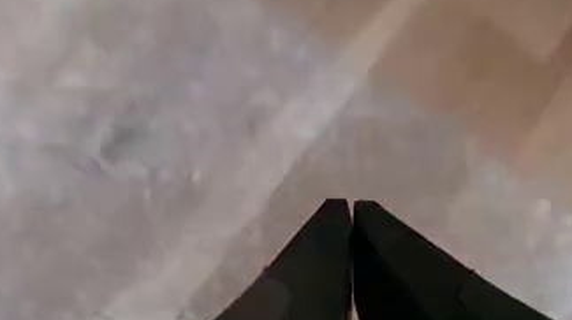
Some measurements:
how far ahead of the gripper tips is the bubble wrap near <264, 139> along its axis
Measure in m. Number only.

0.075

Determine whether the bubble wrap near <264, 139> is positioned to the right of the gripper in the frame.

No.

